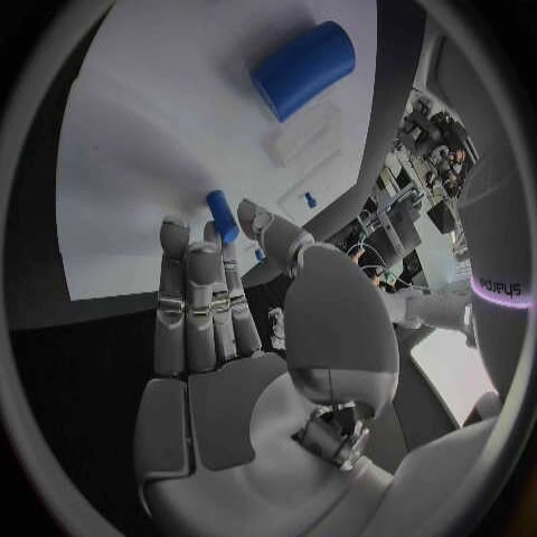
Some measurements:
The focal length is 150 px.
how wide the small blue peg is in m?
0.017 m.
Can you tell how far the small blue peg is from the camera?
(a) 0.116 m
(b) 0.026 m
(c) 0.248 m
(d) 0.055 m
a
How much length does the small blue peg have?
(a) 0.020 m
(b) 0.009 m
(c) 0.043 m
c
